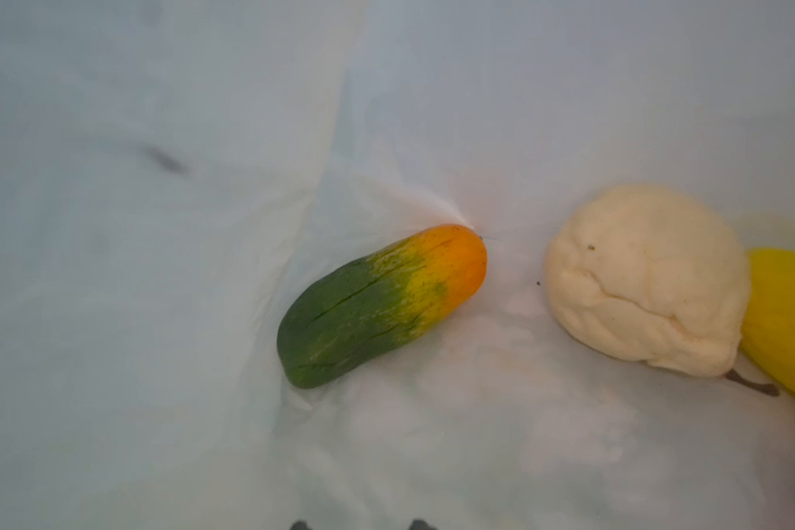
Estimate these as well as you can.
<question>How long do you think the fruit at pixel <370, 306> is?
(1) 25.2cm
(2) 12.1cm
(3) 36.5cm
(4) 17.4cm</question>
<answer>2</answer>
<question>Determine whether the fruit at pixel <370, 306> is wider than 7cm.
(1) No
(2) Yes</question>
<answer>1</answer>
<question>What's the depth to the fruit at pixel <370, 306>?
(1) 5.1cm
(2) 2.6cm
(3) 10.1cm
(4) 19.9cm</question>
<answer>4</answer>
